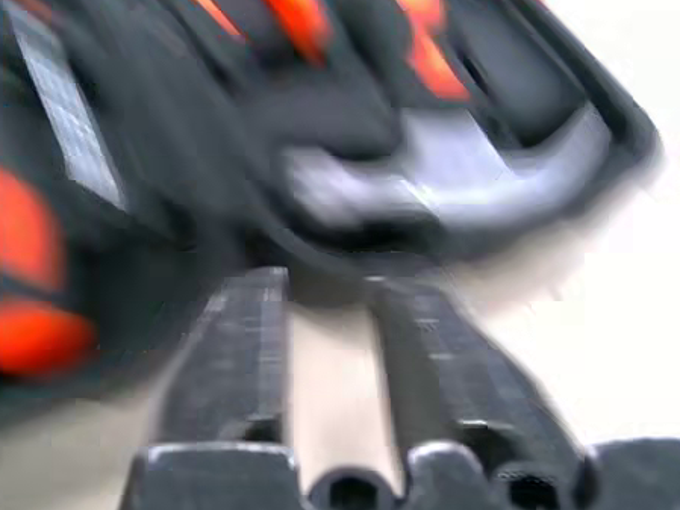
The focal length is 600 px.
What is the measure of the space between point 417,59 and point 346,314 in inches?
3.46

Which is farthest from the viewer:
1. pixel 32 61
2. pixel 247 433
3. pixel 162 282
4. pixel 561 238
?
pixel 561 238

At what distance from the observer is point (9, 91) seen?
0.15 meters

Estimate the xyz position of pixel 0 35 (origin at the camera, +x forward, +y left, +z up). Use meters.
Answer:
(0.164, 0.097, 0.063)

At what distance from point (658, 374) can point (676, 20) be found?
0.704ft

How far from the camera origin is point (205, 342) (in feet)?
0.26

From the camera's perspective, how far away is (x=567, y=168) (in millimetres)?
181

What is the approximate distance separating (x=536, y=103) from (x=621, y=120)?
2.5 cm

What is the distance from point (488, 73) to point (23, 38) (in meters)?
0.14

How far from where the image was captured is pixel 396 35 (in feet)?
0.65

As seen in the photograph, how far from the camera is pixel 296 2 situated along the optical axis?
7.70 inches

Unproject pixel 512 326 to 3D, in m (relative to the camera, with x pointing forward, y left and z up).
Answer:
(0.173, -0.048, -0.020)

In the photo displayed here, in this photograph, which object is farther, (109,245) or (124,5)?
(124,5)

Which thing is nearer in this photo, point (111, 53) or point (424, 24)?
point (111, 53)

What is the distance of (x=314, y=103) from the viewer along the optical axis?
0.18m

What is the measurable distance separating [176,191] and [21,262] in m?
0.04

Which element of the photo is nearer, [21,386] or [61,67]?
[21,386]

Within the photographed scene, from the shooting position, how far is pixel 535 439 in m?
0.07

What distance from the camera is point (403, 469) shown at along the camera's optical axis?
0.06 metres

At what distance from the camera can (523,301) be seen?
179 mm

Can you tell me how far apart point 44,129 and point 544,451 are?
0.14m

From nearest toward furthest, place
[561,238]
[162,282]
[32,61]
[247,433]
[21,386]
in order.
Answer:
[247,433], [21,386], [162,282], [32,61], [561,238]

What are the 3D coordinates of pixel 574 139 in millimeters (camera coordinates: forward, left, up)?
(191, -72, 35)
